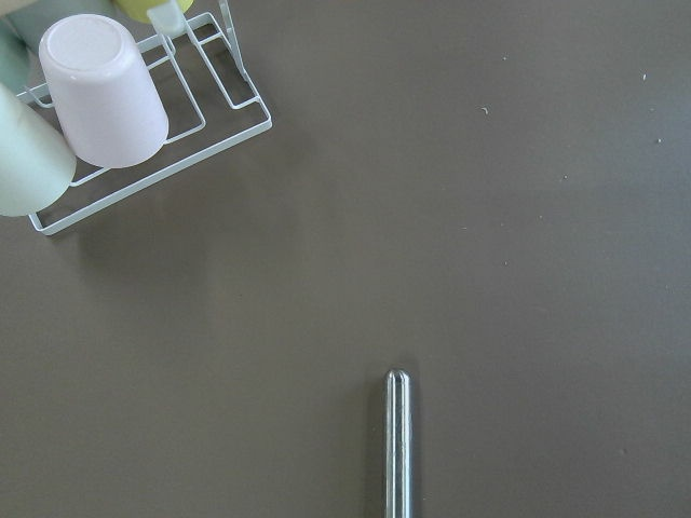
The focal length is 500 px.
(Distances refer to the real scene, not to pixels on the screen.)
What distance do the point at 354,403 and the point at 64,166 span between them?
11.47 inches

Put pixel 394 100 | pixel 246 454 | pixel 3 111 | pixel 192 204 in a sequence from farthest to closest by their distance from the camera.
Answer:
pixel 394 100 → pixel 192 204 → pixel 246 454 → pixel 3 111

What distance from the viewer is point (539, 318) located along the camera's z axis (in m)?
0.452

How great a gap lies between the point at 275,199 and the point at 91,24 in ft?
0.651

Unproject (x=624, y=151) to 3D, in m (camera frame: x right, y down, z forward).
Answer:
(0.275, -0.109, 0.495)

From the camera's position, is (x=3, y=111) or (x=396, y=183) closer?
(x=3, y=111)

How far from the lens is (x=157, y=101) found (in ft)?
1.198

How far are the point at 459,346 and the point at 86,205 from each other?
1.166ft

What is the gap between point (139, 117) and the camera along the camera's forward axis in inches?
13.64

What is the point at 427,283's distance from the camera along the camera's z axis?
1.488 ft

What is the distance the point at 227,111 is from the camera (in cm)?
47.9

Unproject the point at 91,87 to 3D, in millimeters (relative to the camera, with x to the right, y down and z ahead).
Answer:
(-158, -108, 311)

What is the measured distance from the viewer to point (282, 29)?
1.650 feet

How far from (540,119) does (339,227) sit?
23.0cm

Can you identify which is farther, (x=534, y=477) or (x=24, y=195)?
(x=534, y=477)

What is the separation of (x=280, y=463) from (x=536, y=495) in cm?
21.5

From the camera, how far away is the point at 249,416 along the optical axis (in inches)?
16.50

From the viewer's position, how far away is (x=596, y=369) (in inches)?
17.53

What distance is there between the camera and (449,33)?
0.513 m

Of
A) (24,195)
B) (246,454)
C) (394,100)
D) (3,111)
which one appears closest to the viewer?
(3,111)

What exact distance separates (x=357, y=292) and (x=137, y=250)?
199mm

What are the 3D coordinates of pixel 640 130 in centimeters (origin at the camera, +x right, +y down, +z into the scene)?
(29.5, -13.2, 50.1)
